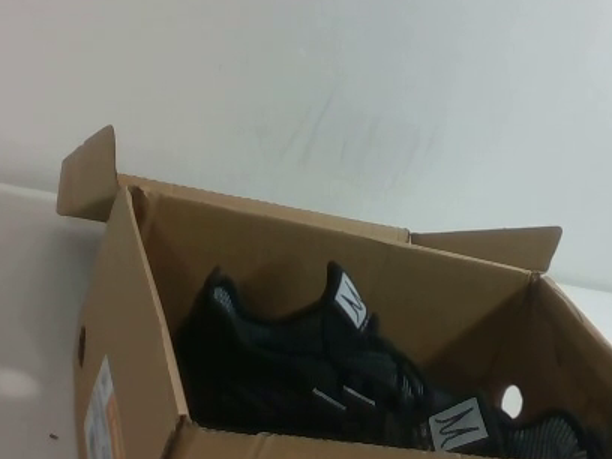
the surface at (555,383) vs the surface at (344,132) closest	The surface at (555,383)
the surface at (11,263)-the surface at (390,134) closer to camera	The surface at (11,263)
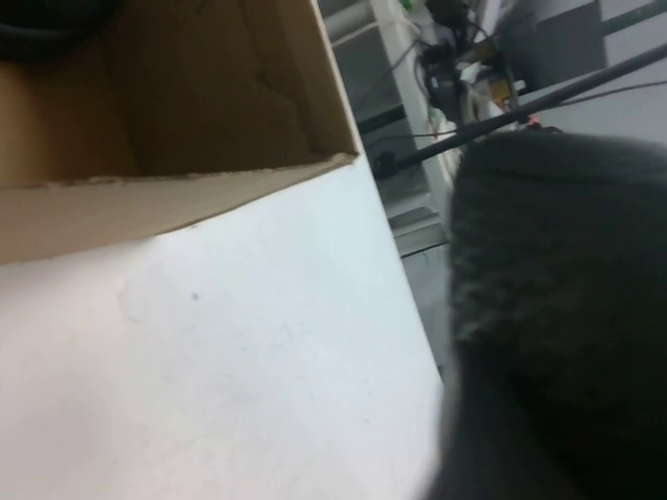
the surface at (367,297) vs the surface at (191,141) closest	The surface at (191,141)
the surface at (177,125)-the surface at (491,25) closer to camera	The surface at (177,125)
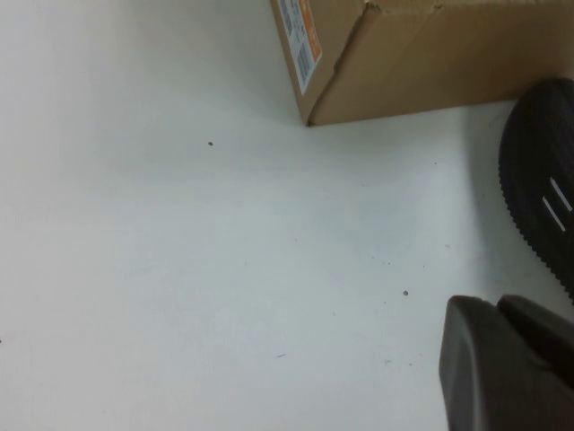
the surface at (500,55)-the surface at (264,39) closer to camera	The surface at (500,55)
